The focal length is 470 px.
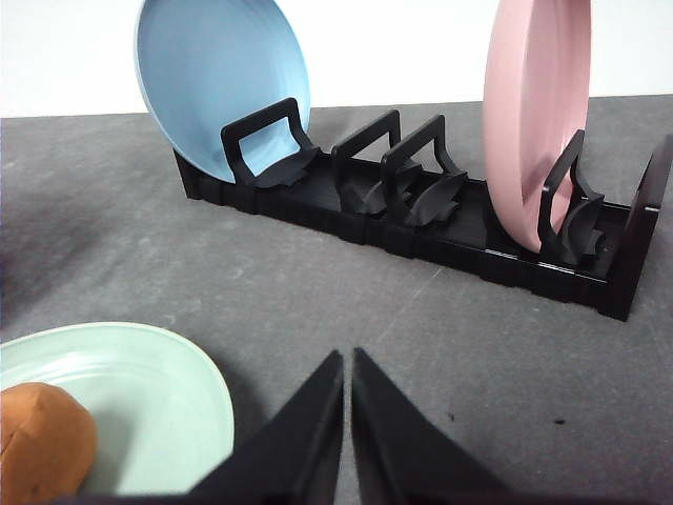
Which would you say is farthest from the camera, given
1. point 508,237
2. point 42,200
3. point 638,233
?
point 42,200

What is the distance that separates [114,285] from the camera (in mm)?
368

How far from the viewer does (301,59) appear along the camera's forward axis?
20.33 inches

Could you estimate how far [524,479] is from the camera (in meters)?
0.216

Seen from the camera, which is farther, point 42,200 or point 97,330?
point 42,200

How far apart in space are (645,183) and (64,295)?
0.409m

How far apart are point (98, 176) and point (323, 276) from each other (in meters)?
0.350

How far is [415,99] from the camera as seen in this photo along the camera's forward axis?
691 mm

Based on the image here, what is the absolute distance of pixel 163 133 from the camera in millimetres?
397

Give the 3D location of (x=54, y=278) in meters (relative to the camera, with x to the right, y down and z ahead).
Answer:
(-0.233, 0.022, 0.383)

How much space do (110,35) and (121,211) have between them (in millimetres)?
389

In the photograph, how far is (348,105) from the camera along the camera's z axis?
2.326 feet

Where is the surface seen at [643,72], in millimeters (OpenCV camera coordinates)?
(389, -234, 624)

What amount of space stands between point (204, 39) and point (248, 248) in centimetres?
20.6

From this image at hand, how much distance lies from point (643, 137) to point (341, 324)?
43.2 cm

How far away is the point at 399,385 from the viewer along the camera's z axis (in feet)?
0.871

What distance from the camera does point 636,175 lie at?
45.4 cm

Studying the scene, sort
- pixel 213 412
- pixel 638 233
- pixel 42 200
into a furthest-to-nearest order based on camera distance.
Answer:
pixel 42 200, pixel 638 233, pixel 213 412

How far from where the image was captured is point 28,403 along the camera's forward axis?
0.667 feet

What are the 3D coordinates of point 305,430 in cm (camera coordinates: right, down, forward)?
(-0.7, 3.2, 8.4)

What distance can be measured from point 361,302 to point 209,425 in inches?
5.12

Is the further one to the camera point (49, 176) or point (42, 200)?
point (49, 176)

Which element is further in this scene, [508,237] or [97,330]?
[508,237]
